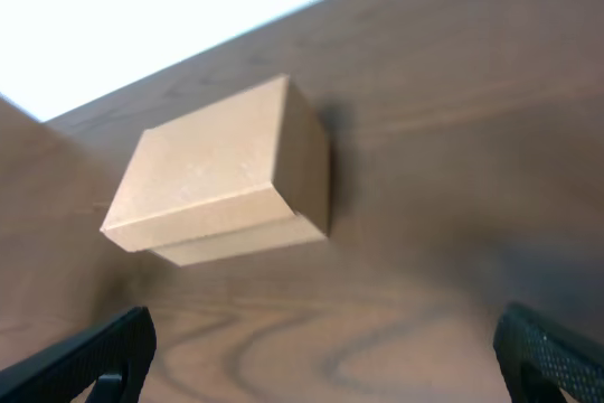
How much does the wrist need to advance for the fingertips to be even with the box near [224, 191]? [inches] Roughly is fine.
8 in.

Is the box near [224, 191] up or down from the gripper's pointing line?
Down.

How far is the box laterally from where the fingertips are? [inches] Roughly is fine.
3 in left.

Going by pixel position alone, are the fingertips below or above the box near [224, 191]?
Below.

